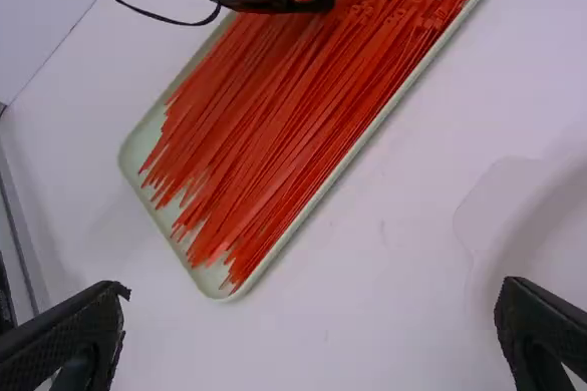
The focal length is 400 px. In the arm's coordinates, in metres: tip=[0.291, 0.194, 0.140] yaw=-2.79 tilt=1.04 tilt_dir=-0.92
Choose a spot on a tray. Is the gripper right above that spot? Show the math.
Tray: pixel (137, 145)
Going straight down, the gripper lands at: (451, 347)
Offset right in the picture ≈ -0.309 m
Offset up in the picture ≈ 0.221 m
Picture right, in the arm's axes = (cos(yaw), sin(yaw)) = (cos(-2.79), sin(-2.79)) = (-0.939, -0.344)
Picture up, in the arm's axes = (-sin(yaw), cos(yaw)) = (0.344, -0.939)
Move = offset right * picture right + offset up * picture up = -0.309 * (-0.939, -0.344) + 0.221 * (0.344, -0.939) = (0.366, -0.101) m
Goal = tip + move = (0.291, 0.194) + (0.366, -0.101) = (0.657, 0.093) m
Length of the move = sqrt(0.366^2 + (-0.101)^2) = 0.380 m
Lined up (within 0.02 m)? 0.380 >= 0.02, so no
